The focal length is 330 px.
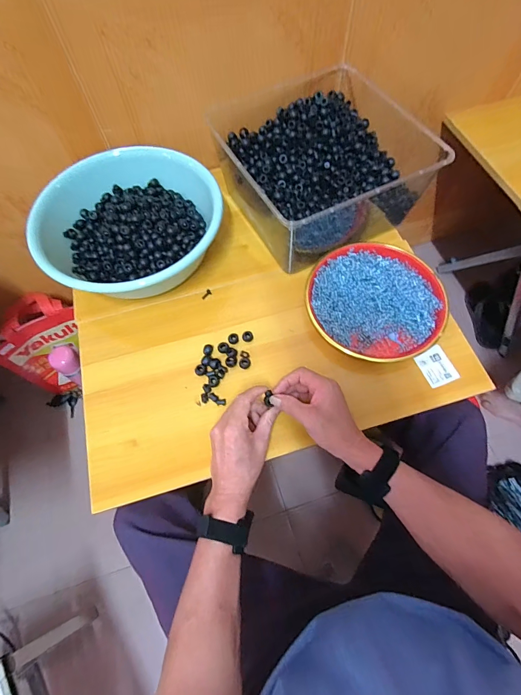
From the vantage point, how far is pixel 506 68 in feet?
2.117

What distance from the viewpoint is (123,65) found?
0.484 m

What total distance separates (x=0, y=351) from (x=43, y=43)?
581 mm

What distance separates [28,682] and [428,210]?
145.1cm

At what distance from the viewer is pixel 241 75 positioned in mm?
538

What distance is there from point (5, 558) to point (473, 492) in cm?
100.7

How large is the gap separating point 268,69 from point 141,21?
0.200 metres

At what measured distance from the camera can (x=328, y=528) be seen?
0.822 meters

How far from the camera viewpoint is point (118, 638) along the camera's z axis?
2.420ft

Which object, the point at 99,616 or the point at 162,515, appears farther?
the point at 99,616

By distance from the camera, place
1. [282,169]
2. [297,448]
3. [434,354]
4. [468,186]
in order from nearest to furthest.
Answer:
[297,448]
[434,354]
[282,169]
[468,186]

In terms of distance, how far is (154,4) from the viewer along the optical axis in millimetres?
438

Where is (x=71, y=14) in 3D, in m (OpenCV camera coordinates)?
(-0.237, -0.419, 0.421)

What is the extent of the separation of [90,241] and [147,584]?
557 millimetres

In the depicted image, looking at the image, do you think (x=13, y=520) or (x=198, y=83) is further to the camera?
(x=13, y=520)

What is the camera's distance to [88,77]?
0.484m

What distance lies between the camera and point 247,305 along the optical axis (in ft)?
1.950

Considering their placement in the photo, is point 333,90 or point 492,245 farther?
point 492,245

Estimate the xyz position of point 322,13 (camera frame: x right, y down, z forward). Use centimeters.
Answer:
(9.2, -49.8, 49.8)

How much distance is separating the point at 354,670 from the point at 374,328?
1.307 feet

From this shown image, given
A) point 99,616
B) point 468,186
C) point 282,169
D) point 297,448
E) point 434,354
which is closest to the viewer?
point 297,448

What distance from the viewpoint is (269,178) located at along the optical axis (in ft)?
1.880

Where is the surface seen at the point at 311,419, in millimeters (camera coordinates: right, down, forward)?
(62, 88, 412)
